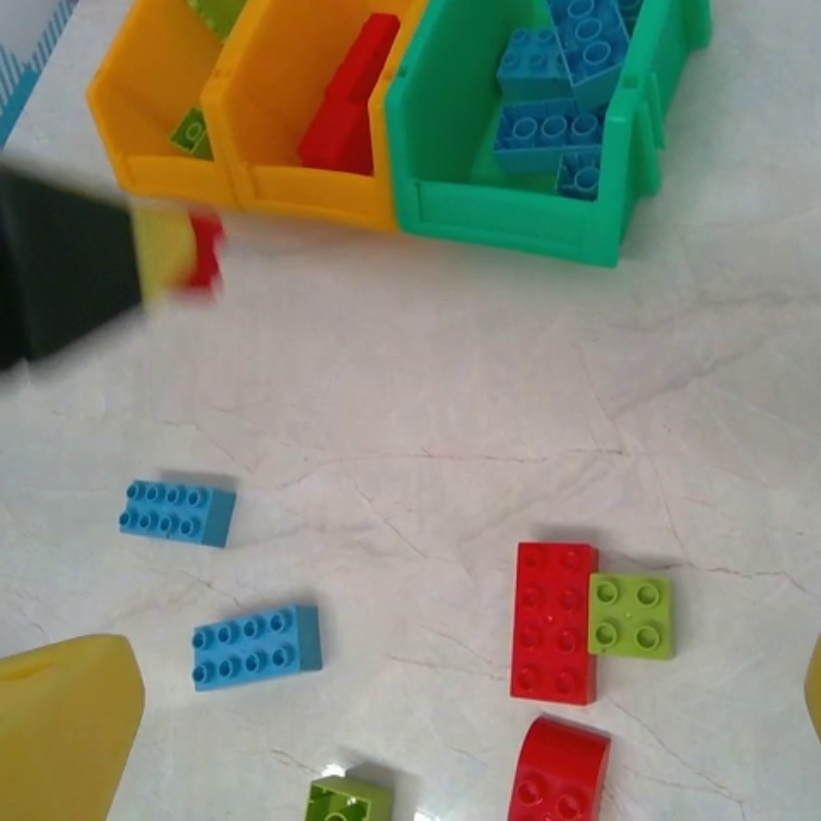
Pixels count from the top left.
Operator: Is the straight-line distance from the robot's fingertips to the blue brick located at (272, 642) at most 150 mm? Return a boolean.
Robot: false
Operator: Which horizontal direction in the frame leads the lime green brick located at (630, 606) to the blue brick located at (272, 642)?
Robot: left
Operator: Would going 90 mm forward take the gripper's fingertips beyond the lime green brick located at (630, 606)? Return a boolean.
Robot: false
